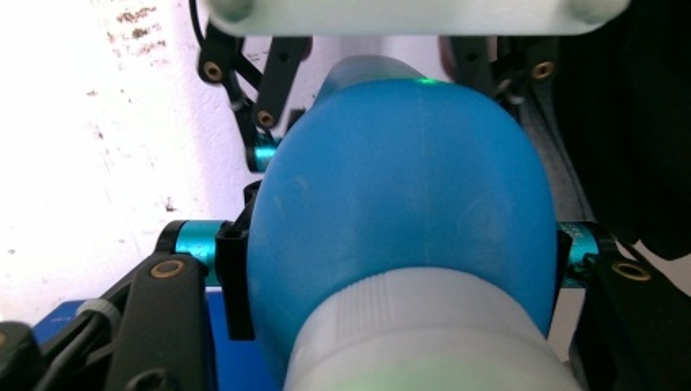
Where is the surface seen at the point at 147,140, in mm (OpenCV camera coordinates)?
(-156, -43, 278)

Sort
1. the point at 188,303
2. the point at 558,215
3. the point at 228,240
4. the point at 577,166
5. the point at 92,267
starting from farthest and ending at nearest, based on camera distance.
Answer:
the point at 558,215 → the point at 577,166 → the point at 92,267 → the point at 228,240 → the point at 188,303

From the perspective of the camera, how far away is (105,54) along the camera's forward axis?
0.833 ft

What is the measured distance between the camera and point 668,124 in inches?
10.54

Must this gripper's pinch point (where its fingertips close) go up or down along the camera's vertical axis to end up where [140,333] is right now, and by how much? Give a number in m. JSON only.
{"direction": "down", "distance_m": 0.017}

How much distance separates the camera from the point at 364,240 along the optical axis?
0.073 meters

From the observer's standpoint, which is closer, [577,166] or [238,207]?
[238,207]

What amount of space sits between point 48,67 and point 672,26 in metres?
0.451

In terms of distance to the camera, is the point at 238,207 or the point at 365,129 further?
the point at 238,207

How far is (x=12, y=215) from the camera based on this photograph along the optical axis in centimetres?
30.2

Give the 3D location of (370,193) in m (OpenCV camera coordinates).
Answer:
(0.005, -0.001, 0.073)

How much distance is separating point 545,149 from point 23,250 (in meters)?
0.505

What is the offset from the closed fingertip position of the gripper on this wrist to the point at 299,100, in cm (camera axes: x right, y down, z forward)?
(-4.5, -7.9, 15.3)

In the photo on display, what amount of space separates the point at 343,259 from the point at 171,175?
0.260 m

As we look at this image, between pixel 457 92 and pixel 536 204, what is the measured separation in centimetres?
3.0

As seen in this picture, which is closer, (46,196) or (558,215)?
(46,196)

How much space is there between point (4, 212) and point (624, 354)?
0.417 m

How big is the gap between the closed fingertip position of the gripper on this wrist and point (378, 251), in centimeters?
4.2

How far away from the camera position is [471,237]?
73 mm

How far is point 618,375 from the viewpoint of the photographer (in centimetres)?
6.5

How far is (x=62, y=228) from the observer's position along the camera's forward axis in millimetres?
306

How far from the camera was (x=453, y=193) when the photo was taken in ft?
0.241

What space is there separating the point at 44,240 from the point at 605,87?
1.651 feet

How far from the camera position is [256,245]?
8.1 centimetres

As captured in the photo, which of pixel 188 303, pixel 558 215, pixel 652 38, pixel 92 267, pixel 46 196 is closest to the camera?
pixel 188 303

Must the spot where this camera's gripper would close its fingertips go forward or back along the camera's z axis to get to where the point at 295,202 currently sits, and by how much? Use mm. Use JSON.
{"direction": "back", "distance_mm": 37}

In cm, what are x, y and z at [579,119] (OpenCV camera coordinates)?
(21.5, -7.0, 32.3)
